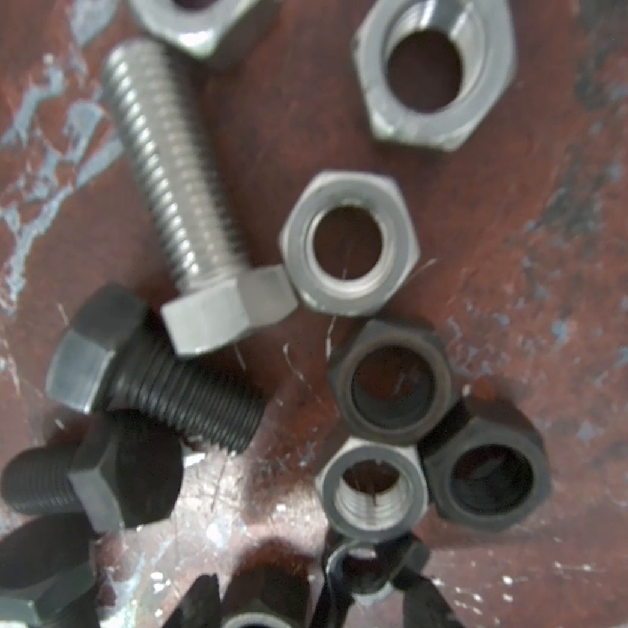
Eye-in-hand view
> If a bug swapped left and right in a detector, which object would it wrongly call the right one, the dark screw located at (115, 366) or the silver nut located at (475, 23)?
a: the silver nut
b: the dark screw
b
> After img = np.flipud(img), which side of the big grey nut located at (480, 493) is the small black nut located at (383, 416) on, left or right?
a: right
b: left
b
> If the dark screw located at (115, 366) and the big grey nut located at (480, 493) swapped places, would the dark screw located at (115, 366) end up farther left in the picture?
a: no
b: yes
a
